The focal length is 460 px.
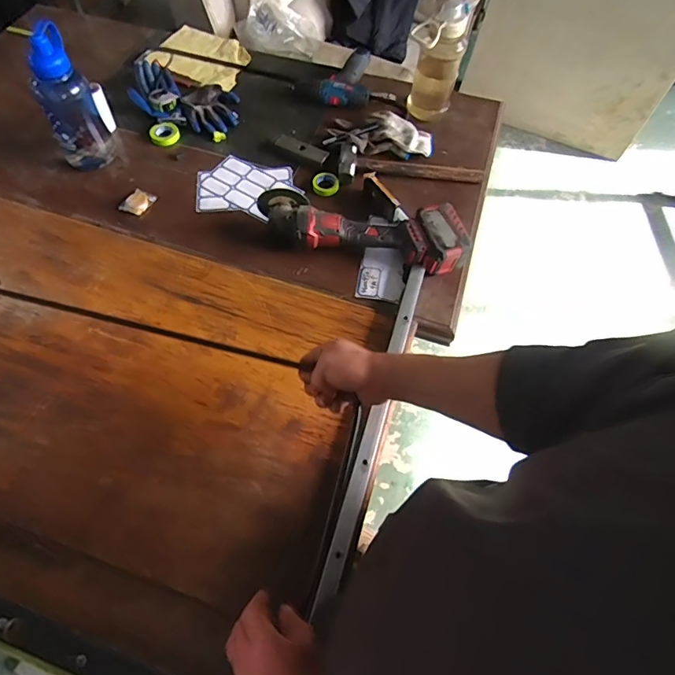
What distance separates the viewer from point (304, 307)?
0.84 metres

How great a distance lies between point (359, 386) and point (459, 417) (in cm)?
12.4

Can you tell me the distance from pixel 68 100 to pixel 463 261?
0.84 metres

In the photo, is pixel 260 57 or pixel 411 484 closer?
pixel 260 57

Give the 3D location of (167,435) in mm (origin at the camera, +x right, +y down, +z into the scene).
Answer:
(-271, 154, 729)

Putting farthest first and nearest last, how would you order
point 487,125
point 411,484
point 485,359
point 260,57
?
1. point 411,484
2. point 260,57
3. point 487,125
4. point 485,359

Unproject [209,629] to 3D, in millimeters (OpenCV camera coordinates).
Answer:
(-164, 370, 602)

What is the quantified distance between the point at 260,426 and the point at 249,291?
10.12 inches

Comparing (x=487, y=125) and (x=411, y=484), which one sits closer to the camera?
(x=487, y=125)

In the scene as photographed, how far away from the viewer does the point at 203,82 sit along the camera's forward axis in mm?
1157

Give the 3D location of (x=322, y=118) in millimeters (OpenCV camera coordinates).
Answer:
(-37, -534, 1092)

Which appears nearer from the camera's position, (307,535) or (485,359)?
(485,359)

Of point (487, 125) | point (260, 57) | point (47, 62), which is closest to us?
point (47, 62)

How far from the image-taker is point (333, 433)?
2.447ft

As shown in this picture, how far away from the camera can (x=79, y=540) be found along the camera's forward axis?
0.64m

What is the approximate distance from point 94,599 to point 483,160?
113.2 cm

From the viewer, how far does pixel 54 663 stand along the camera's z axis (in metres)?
0.58

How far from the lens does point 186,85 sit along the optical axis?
115.1 centimetres

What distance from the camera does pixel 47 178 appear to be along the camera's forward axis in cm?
95.4

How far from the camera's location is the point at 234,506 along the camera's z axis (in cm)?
68.9

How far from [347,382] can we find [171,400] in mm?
332

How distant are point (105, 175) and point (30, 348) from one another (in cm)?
43.0

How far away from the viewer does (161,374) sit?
770 millimetres
